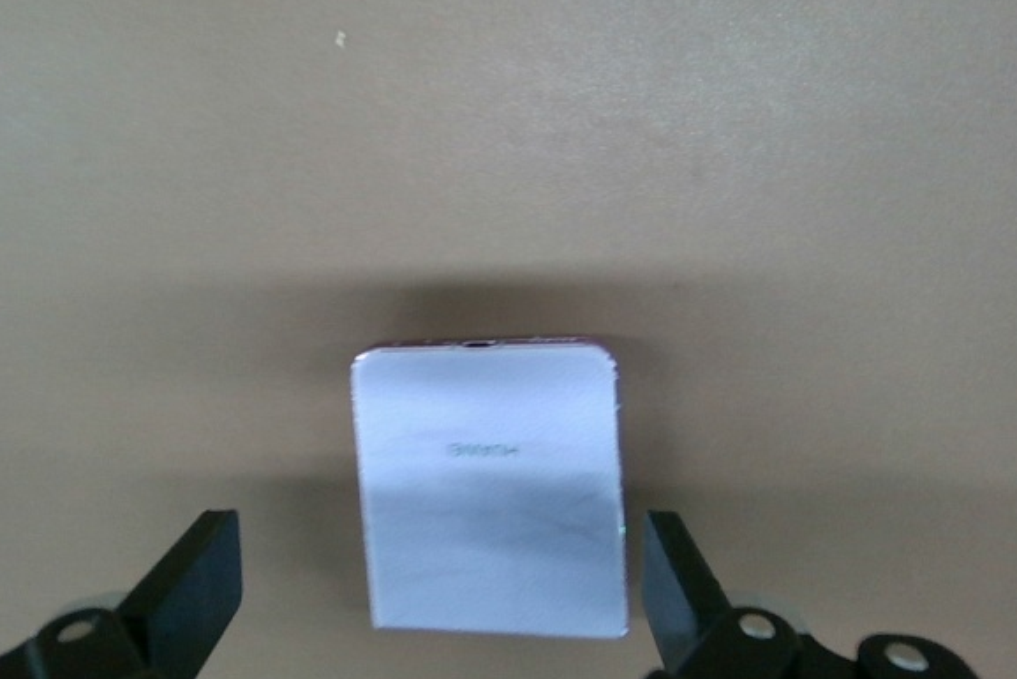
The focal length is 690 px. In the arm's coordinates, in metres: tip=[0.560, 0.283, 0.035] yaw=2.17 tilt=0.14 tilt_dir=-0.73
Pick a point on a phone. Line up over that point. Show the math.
Phone: pixel (489, 438)
Going straight down, the gripper lands at: (460, 479)
Gap right in the picture ≈ 0.008 m
Gap up in the picture ≈ 0.012 m
Picture right, in the arm's axes = (cos(yaw), sin(yaw)) = (cos(2.17), sin(2.17)) = (-0.564, 0.826)
Picture up, in the arm's axes = (-sin(yaw), cos(yaw)) = (-0.826, -0.564)
Move = gap right * picture right + gap up * picture up = 0.008 * (-0.564, 0.826) + 0.012 * (-0.826, -0.564) = (-0.014, 0.000) m
New position = tip + move = (0.560, 0.283) + (-0.014, 0.000) = (0.546, 0.283) m
Length of the move = sqrt((-0.014)^2 + 0.000^2) = 0.014 m
Already lined up (within 0.02 m)? 0.014 < 0.02, so yes
